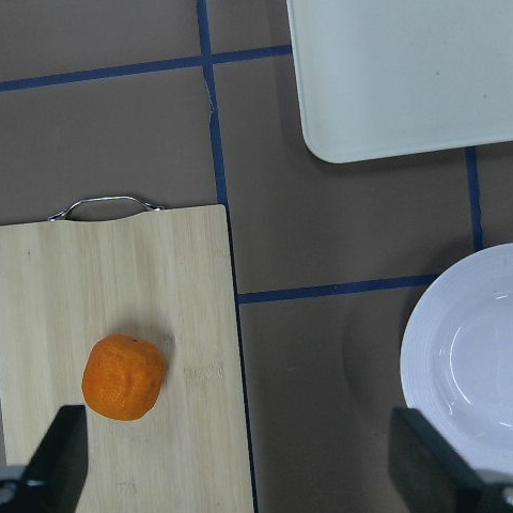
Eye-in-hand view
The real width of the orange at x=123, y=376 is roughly 3 inches.
